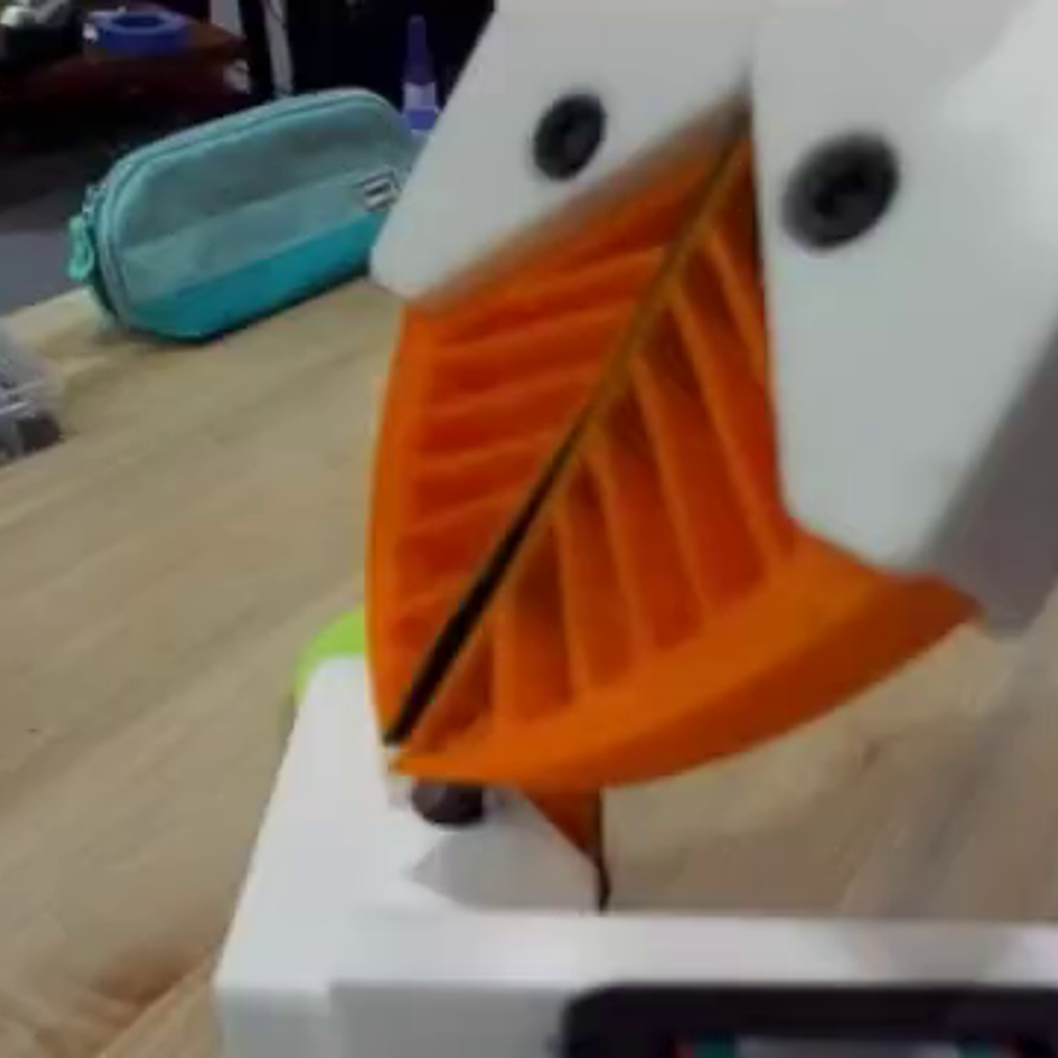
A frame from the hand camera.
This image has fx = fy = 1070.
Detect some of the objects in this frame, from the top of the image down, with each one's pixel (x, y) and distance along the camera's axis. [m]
1. purple bottle: [421, 107], 0.756 m
2. teal pencil case: [207, 230], 0.589 m
3. green round object: [348, 633], 0.387 m

